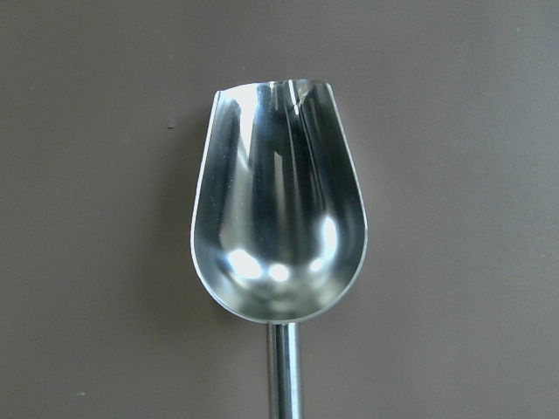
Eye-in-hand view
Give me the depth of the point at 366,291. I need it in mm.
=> 257 millimetres
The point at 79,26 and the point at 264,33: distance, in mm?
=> 131 millimetres
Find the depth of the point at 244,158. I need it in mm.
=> 248 millimetres
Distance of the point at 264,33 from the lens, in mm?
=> 264 millimetres
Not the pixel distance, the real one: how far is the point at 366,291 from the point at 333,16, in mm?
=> 177 millimetres
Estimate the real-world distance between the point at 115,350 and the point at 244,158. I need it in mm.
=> 163 millimetres
